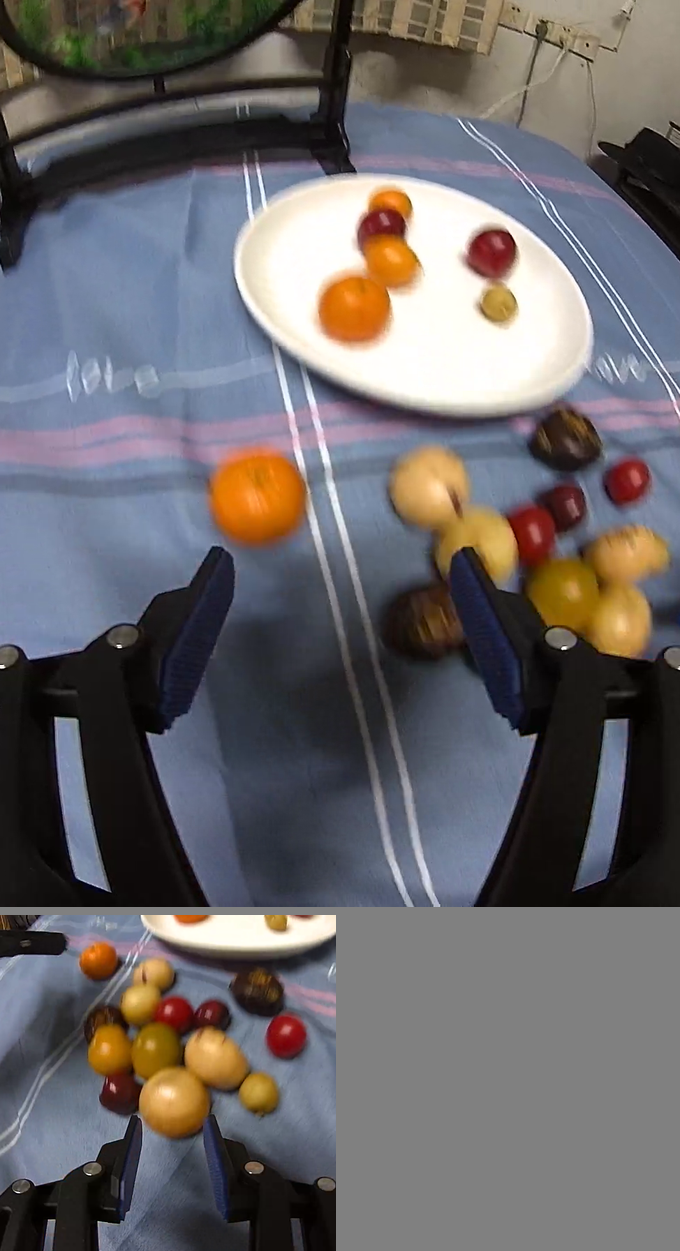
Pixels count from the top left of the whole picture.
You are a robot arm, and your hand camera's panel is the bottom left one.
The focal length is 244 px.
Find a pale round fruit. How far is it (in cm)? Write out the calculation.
Position in the image: (174, 1102)
Edge pixels: (159, 1133), (190, 1071)
Size in pixels = √((190 − 159)² + (1133 − 1071)²) = 69 px
True size ≈ 4.4 cm
Depth = focal length × true size ÷ size in pixels = 244 × 4.4 ÷ 69 = 15.6 cm
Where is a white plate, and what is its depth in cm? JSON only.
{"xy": [217, 935], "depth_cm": 24.6}
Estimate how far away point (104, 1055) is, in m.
0.18
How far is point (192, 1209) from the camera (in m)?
0.14
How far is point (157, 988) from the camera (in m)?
0.21
